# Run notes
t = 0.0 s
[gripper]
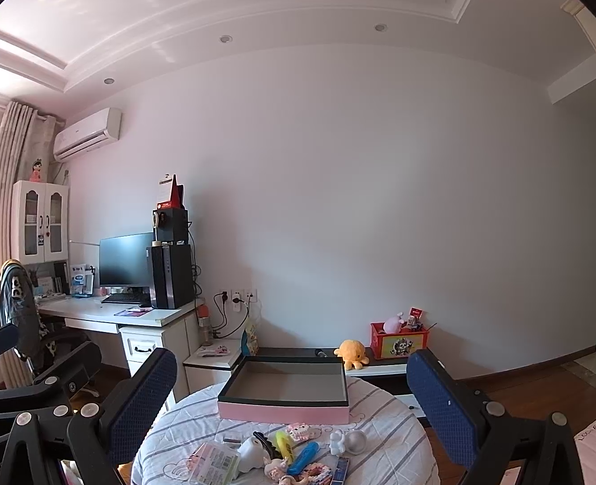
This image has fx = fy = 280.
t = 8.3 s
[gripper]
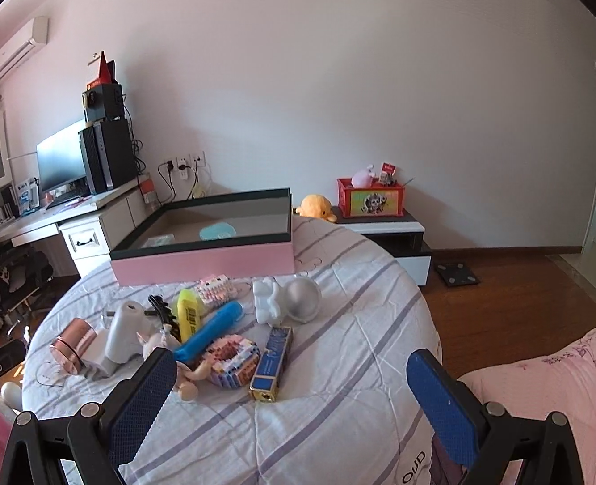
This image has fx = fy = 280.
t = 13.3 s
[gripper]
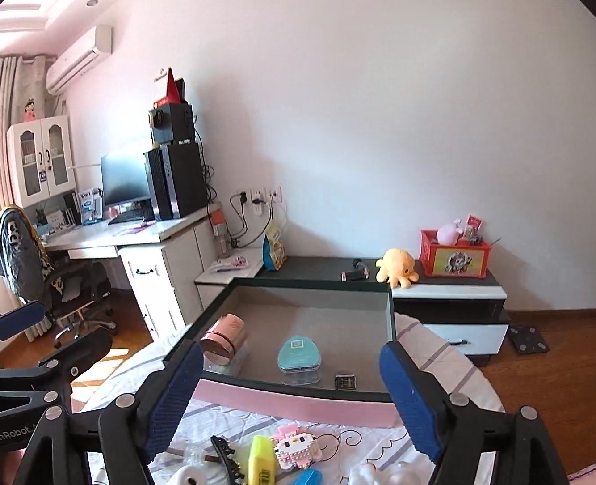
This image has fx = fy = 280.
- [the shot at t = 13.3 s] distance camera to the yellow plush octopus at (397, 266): 43 inches
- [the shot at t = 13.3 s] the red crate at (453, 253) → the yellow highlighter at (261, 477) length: 47 inches
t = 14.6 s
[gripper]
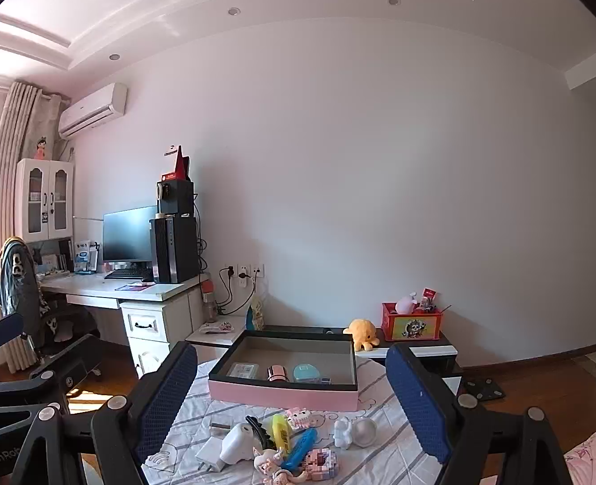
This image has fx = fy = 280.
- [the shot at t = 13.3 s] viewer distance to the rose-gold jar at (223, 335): 12 inches
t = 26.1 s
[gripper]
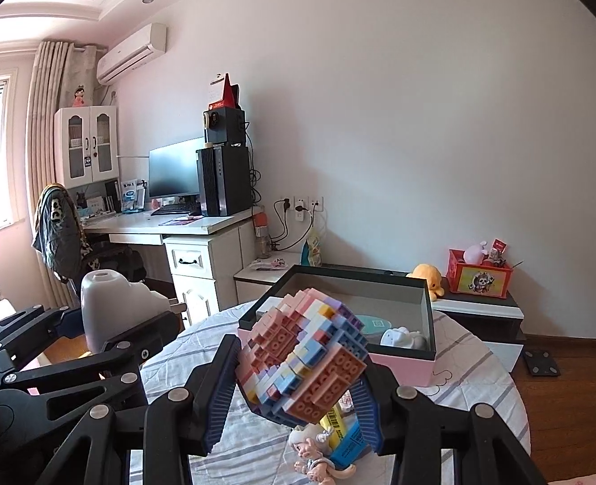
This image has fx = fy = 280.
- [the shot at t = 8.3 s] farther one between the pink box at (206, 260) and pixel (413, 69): Pixel (413, 69)
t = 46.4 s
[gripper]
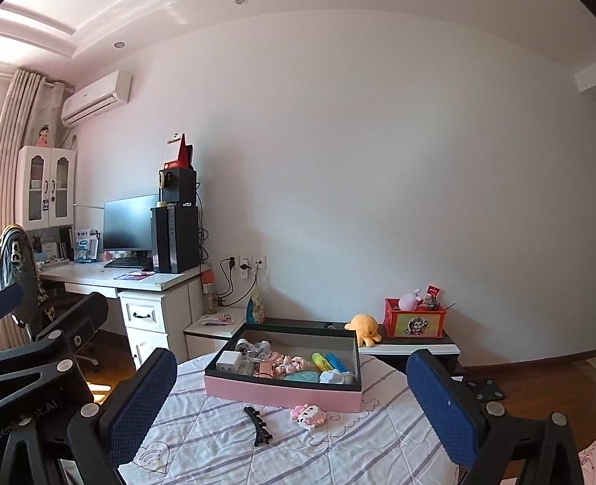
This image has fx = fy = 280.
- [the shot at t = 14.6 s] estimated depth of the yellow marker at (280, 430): 14 inches
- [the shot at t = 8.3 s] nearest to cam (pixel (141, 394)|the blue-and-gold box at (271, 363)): Pixel (141, 394)
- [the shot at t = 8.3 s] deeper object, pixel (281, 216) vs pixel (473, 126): Pixel (473, 126)
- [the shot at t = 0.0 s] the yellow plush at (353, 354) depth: 53 inches
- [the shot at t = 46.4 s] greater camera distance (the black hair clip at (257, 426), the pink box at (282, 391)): The pink box
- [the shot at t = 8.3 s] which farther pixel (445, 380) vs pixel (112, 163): Pixel (112, 163)
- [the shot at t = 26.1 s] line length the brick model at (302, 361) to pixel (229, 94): 60 inches
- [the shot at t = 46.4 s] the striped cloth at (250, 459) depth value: 11 inches
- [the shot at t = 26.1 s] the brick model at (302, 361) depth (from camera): 3 inches
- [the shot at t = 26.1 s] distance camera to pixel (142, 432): 2 inches
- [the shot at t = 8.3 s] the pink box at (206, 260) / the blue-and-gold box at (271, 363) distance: 7 inches
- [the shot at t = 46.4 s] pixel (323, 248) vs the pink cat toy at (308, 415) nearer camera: The pink cat toy at (308, 415)
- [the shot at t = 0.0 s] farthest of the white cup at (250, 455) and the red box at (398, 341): The red box
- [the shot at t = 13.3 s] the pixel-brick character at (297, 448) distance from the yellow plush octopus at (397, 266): 39 inches
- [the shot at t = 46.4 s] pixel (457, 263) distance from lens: 59 inches
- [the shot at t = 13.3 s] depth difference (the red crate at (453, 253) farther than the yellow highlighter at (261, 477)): 36 inches
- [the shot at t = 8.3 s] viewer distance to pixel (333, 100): 52 inches
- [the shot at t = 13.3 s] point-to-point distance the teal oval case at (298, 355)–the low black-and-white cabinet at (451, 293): 37 inches
